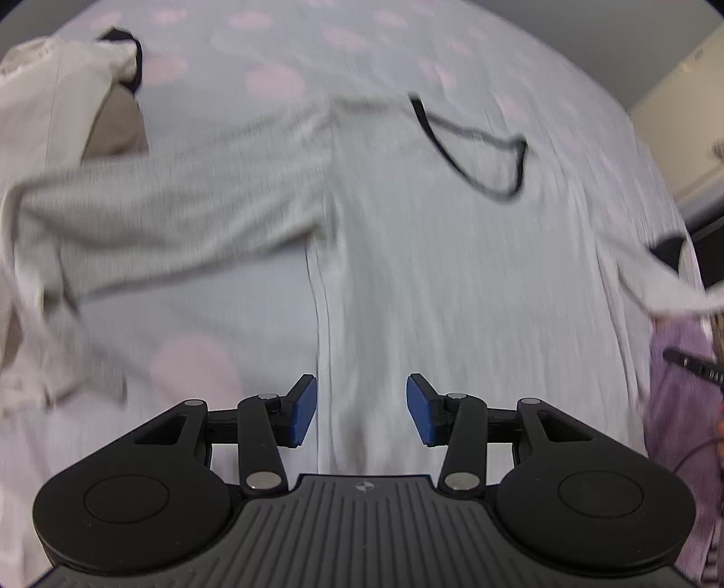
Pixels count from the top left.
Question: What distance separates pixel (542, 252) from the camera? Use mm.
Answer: Roughly 356 mm.

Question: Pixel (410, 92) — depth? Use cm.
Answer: Roughly 37.8 cm from the viewpoint.

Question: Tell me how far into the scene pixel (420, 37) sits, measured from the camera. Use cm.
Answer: Somewhere near 47.4 cm.

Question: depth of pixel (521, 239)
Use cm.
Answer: Roughly 34.7 cm from the viewpoint.

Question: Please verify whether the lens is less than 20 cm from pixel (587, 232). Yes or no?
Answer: No.

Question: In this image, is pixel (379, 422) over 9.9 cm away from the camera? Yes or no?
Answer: Yes.

